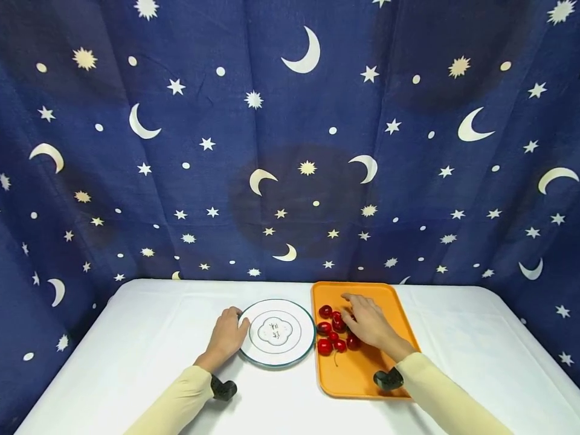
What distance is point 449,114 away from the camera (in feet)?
1.692

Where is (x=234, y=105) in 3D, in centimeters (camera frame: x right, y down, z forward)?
(-9.7, -21.9, 49.3)

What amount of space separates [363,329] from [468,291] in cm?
40.2

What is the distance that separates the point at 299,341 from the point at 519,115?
634 mm

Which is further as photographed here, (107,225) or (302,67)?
(107,225)

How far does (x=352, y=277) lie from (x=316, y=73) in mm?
540

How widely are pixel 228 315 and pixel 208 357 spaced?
0.115m

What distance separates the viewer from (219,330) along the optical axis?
0.557 meters

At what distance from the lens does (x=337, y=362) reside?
0.578 meters

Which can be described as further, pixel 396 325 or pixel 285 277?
pixel 285 277

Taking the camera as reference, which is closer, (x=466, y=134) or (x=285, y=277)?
(x=466, y=134)

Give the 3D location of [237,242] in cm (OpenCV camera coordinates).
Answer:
(-12.6, 6.6, 68.0)

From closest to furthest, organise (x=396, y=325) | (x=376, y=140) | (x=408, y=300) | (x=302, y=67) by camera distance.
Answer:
(x=302, y=67)
(x=376, y=140)
(x=396, y=325)
(x=408, y=300)

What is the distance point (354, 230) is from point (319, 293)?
0.213 metres

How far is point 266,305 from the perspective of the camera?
2.273 feet

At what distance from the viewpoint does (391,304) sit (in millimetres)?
707

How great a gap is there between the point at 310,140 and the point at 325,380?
1.657 feet

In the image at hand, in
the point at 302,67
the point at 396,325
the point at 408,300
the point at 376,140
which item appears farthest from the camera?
the point at 408,300

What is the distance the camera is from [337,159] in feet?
1.822

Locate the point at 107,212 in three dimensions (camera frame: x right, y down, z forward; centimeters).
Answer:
(-41.9, -1.2, 63.9)

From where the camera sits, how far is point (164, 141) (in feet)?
1.725

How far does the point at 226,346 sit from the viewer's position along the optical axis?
521 millimetres

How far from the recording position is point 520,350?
2.016 ft
